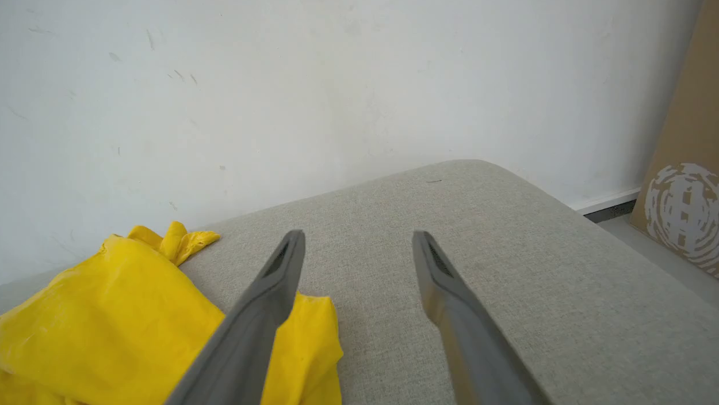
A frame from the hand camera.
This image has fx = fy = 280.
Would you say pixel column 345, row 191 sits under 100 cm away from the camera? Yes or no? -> Yes.
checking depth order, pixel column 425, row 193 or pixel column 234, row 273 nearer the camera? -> Going with pixel column 234, row 273.
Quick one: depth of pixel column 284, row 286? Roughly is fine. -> Close to 9 cm.
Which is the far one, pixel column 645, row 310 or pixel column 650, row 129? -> That would be pixel column 650, row 129.
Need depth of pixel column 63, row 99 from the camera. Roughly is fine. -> 43 cm.
